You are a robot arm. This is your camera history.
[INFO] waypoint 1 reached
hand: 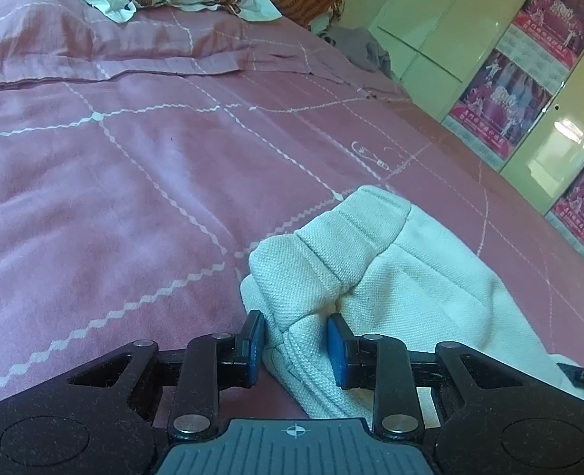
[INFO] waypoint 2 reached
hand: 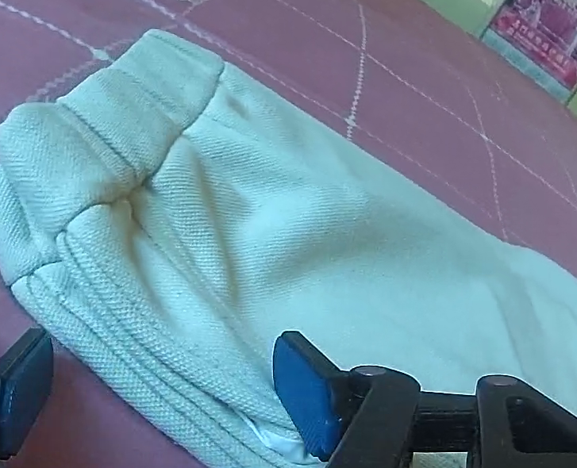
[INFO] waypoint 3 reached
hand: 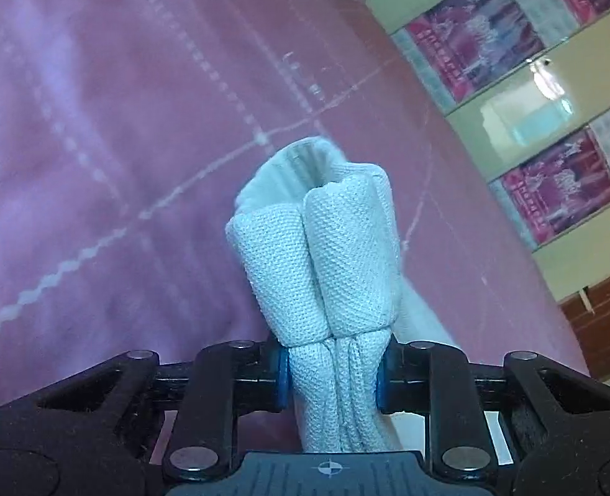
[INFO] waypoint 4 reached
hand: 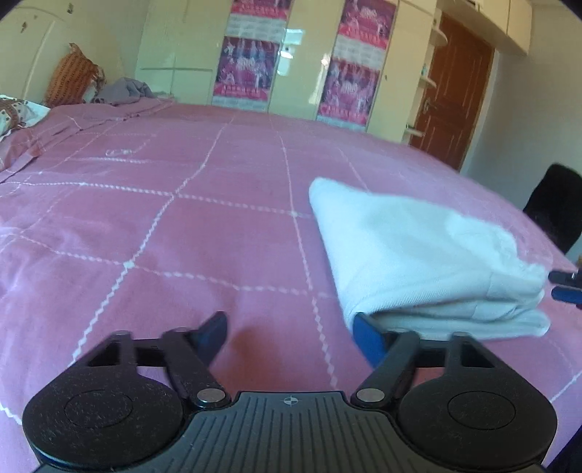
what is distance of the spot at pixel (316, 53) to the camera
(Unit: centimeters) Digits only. 154.4
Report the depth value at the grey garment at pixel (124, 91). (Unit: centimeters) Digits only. 89.6
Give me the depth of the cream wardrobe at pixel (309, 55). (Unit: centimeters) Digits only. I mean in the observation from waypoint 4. 154.8
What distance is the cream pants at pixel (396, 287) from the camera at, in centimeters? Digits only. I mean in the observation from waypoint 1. 16.6
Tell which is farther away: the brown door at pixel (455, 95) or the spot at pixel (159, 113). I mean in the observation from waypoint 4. brown door at pixel (455, 95)
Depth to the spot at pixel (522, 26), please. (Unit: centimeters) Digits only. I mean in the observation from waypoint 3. 154.2
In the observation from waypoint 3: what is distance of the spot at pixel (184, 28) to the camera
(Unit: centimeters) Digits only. 20.7
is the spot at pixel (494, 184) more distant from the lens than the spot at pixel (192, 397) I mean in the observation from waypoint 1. Yes
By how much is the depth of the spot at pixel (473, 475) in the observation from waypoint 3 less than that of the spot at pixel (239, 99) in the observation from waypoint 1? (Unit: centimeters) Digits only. 32.4
